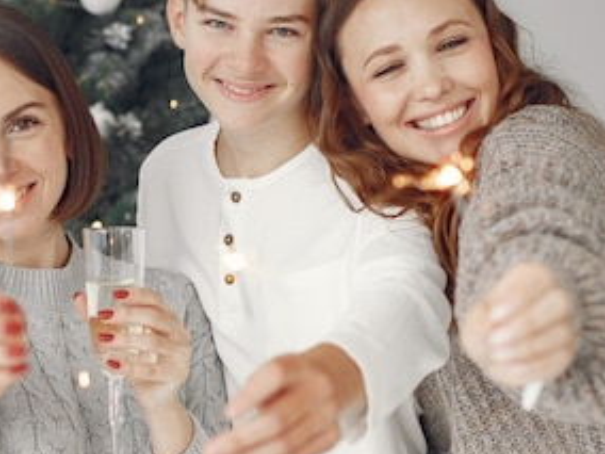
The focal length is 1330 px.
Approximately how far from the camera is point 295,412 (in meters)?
1.11

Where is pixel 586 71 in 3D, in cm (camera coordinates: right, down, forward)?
(109, -59, 516)

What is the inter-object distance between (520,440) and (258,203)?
0.48 m

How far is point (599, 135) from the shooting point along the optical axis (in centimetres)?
152

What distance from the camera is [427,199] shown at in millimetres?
1654

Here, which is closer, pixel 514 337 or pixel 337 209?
pixel 514 337

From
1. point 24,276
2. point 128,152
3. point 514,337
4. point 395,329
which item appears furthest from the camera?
point 128,152

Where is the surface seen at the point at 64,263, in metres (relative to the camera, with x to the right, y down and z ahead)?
(-0.31, 0.05, 1.71)

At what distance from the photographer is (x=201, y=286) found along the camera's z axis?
180 cm

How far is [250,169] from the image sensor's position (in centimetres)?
182

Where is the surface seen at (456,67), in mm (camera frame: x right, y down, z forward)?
(183, -190, 1597)

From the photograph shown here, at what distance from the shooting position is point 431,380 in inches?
69.0

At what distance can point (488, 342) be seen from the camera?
42.8 inches

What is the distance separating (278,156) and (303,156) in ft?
0.13

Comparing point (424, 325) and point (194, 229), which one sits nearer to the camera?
point (424, 325)

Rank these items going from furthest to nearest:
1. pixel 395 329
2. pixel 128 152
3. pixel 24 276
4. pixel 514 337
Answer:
pixel 128 152 → pixel 24 276 → pixel 395 329 → pixel 514 337

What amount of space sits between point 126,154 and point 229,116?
0.77 metres

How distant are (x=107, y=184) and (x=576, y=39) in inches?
120

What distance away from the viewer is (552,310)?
1099 millimetres

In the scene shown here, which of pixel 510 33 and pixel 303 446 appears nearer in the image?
pixel 303 446

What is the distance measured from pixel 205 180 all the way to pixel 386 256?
0.38m

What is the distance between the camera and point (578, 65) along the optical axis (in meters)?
5.13

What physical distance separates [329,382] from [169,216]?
0.76m
